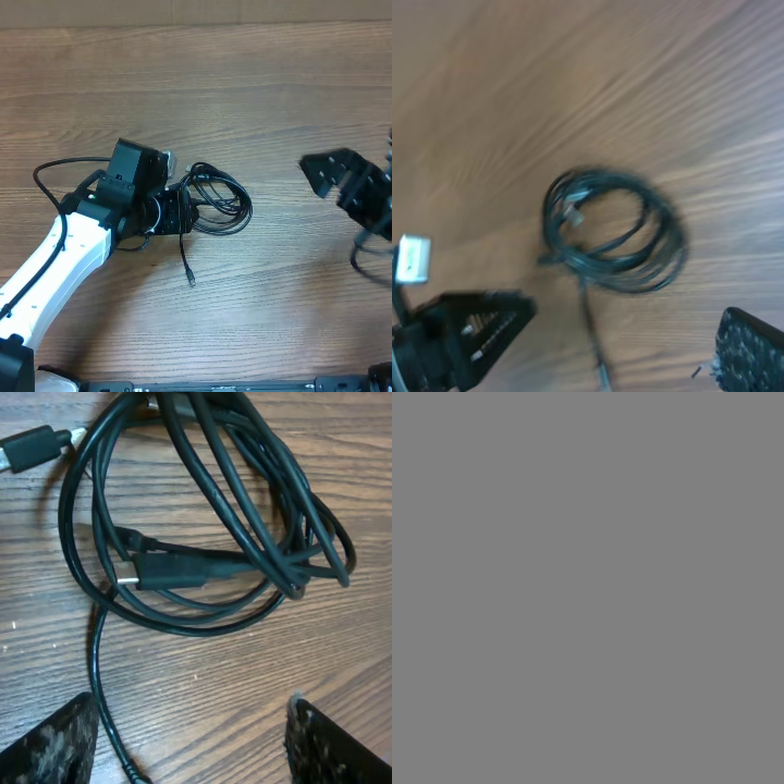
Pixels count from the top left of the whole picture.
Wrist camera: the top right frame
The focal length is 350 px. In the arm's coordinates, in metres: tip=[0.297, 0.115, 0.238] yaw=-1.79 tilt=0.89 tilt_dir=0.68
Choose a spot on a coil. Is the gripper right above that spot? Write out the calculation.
Coil: pixel (614, 231)
Where the gripper would land: (773, 259)
Error right in the image ≈ -0.147 m
Error up in the image ≈ 0.019 m
Image right, in the arm's axes = (cos(yaw), sin(yaw)) = (cos(-1.79), sin(-1.79)) = (-0.217, -0.976)
Image up, in the arm's axes = (-sin(yaw), cos(yaw)) = (0.976, -0.217)
Move = error right × image right + error up × image up = -0.147 × (-0.217, -0.976) + 0.019 × (0.976, -0.217) = (0.050, 0.139) m
Target = tip + move = (0.297, 0.115) + (0.050, 0.139) = (0.347, 0.254) m
Distance to move = √(0.050² + 0.139²) = 0.148 m
Lined up (within 0.02 m)? 0.148 ≥ 0.02, so no
